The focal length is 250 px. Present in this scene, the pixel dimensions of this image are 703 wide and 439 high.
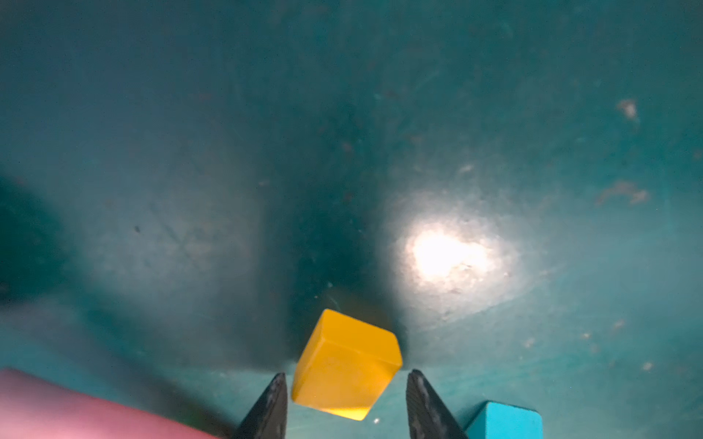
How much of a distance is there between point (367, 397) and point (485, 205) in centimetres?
7.3

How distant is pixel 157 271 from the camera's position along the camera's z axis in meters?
0.08

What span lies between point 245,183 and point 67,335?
91mm

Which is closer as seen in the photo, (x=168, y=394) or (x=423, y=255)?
(x=423, y=255)

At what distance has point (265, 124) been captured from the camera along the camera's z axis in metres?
0.07

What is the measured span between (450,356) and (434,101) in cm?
8.6

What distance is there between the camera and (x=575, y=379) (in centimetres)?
10.4

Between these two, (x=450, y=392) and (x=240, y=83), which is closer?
(x=240, y=83)

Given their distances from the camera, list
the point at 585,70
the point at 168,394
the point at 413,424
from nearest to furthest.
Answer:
the point at 585,70, the point at 413,424, the point at 168,394

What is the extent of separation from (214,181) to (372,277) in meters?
0.06

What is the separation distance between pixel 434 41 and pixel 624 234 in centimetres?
8.2

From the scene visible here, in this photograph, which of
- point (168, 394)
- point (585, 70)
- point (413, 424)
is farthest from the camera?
point (168, 394)

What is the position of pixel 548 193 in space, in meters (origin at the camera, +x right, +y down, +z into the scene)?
(0.059, -0.013, 0.073)

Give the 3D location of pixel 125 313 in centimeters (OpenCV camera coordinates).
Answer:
(-7.9, 2.4, 8.8)

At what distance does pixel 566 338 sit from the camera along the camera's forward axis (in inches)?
3.74

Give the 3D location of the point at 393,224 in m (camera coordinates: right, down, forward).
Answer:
(0.014, -0.005, 0.076)

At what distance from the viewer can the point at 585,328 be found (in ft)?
0.30

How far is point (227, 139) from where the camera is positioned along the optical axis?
66 millimetres

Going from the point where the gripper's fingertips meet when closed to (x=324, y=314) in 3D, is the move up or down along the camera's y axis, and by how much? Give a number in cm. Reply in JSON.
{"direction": "up", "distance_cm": 2.7}

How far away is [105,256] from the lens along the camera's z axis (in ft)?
0.26

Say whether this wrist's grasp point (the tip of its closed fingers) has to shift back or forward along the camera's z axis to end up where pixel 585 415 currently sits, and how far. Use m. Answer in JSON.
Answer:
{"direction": "forward", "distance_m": 0.019}

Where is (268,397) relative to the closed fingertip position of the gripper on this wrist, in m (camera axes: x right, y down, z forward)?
(-0.024, -0.004, -0.015)

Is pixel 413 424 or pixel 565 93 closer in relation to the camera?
pixel 565 93

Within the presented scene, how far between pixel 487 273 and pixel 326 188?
6.0cm

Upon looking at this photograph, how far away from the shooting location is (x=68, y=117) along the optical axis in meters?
0.06

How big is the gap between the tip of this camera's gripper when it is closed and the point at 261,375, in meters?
0.04

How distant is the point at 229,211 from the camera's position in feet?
0.24
